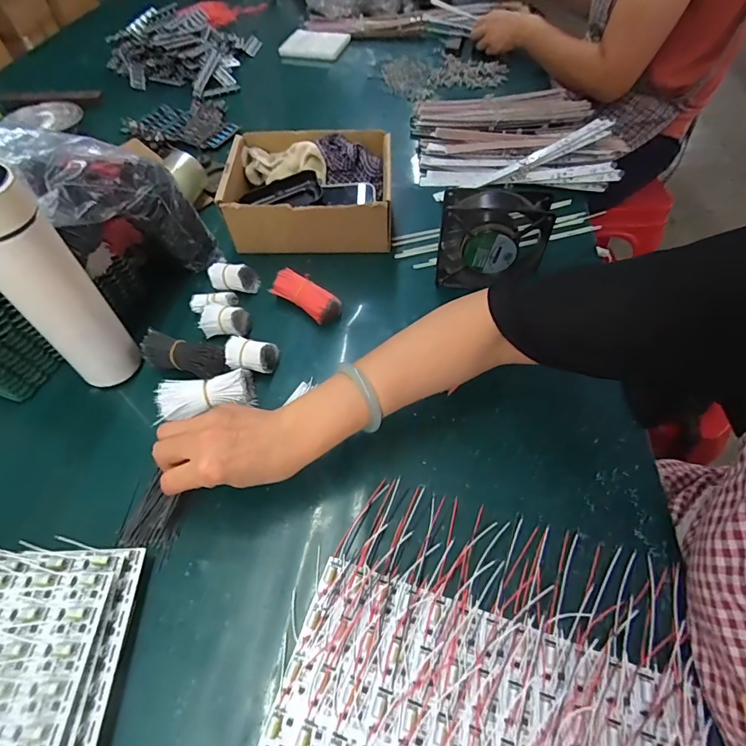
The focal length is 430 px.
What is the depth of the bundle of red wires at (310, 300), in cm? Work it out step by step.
Edges: (276, 276), (338, 317)
Real span ≈ 9.2 cm
Span in the image = √((338 - 276)² + (317 - 276)²) = 74 px
Distance = focal length · real span / span in the image = 430 · 9.2 / 74 = 53.5 cm
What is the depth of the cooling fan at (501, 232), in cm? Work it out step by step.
Edges: (439, 232), (552, 232)
Real span ≈ 13.4 cm
Span in the image = 552 - 439 = 113 px
Distance = focal length · real span / span in the image = 430 · 13.4 / 113 = 51.0 cm
